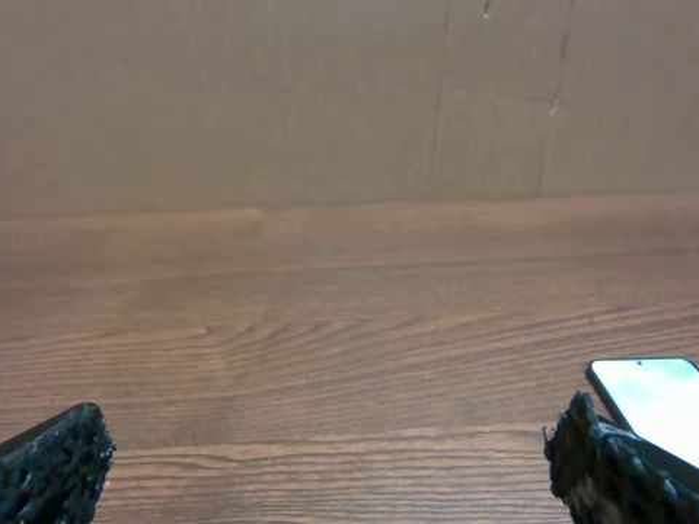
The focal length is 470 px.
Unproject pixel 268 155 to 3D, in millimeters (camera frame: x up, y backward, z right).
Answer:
(134, -593, -102)

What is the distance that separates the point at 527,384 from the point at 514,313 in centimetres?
8.6

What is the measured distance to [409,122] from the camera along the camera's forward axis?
589 millimetres

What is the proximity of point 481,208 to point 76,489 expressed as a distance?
579 millimetres

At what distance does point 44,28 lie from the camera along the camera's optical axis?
0.507 meters

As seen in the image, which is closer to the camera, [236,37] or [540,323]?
[540,323]

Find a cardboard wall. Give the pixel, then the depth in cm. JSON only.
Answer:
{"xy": [307, 101], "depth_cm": 56.6}

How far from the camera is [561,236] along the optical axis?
1.766ft

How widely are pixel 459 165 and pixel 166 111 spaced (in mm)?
370

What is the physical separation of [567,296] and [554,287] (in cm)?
1.6

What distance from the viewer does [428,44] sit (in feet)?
1.794

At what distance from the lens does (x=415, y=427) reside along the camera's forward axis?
0.306 metres

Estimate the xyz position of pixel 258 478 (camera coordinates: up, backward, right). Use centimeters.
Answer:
(-12.7, -27.4, -5.3)

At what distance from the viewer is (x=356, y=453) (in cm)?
28.8

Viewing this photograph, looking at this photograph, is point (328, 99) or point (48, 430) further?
point (328, 99)

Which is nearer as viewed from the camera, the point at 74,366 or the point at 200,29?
the point at 74,366

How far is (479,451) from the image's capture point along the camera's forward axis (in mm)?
290

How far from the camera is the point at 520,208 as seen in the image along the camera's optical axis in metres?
0.608
